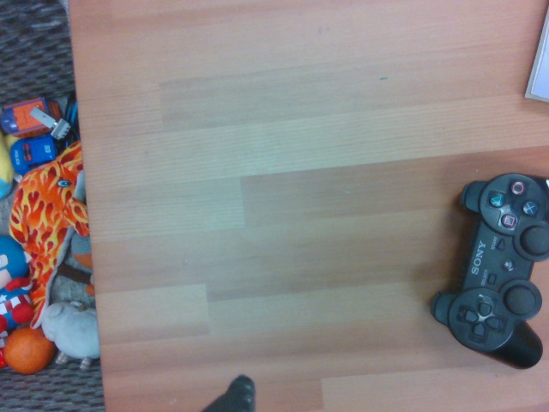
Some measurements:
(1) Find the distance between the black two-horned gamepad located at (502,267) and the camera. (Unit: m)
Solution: 0.382 m
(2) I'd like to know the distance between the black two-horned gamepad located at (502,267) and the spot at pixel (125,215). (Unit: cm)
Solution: 29.8 cm
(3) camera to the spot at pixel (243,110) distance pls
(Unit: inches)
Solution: 17.2 in
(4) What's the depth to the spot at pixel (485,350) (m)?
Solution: 0.377 m
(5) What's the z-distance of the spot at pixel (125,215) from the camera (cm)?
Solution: 43.7 cm
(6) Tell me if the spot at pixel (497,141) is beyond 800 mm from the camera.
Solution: No
